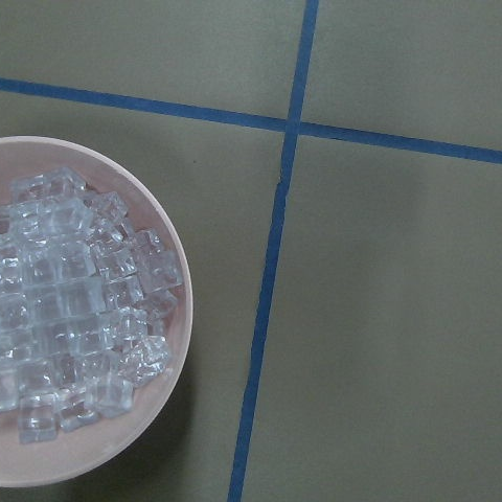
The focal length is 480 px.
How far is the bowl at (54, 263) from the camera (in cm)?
27.5
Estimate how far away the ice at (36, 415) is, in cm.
30.3
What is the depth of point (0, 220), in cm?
33.2
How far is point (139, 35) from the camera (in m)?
0.387
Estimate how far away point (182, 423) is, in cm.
36.8
